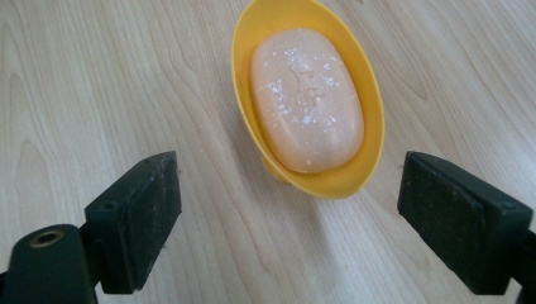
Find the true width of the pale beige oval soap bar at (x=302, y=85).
2.2 in.

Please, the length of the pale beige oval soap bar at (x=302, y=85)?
3.3 in.

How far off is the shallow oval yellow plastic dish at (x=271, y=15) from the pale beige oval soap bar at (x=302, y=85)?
2.1 in.

